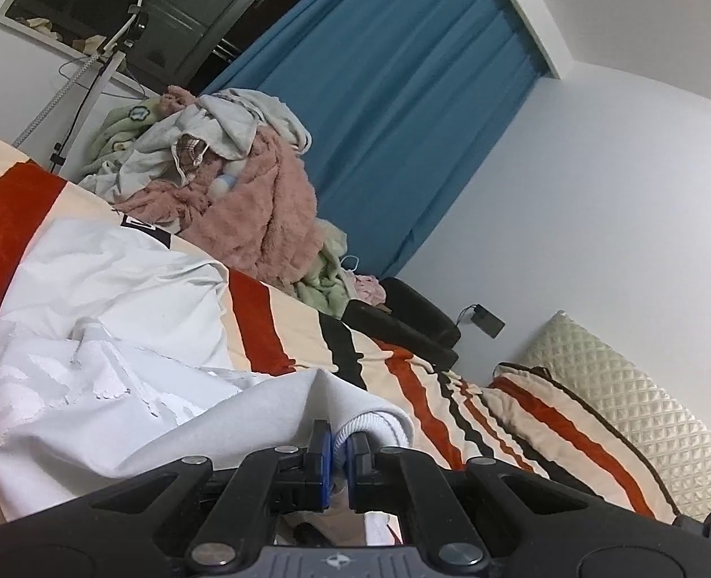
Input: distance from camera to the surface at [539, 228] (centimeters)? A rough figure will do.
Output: I'd estimate 193 centimeters.
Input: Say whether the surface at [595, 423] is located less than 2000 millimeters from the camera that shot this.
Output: Yes
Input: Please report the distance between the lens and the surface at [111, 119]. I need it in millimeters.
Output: That's 1242 millimeters.
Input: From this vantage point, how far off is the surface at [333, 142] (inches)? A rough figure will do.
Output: That's 75 inches.
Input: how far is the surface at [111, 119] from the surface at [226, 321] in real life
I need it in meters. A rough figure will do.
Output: 1.17 meters
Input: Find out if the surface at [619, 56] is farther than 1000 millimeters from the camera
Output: Yes
